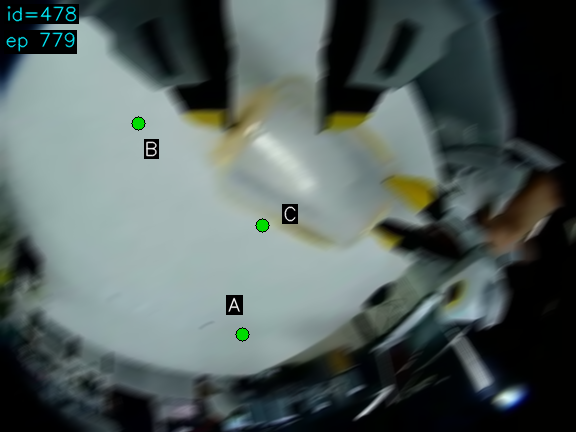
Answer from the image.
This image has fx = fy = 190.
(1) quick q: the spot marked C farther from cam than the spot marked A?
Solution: No
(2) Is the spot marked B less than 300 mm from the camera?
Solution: Yes
